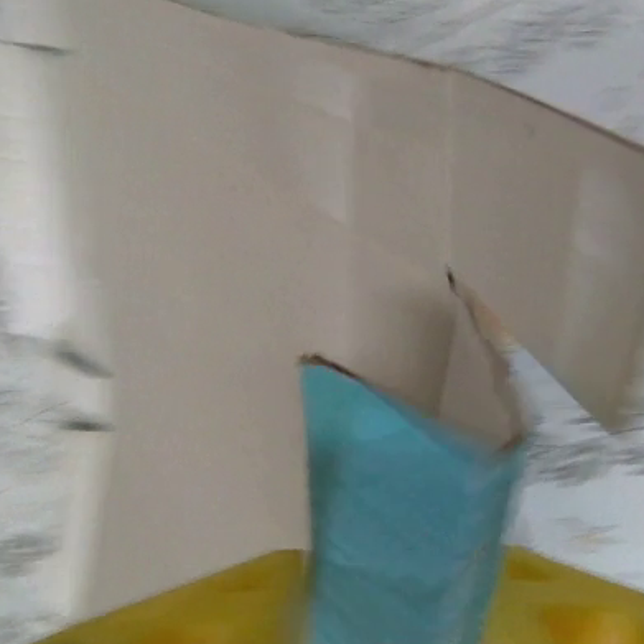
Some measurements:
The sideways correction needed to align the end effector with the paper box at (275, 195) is 0.041 m left.
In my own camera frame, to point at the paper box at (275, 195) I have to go up.
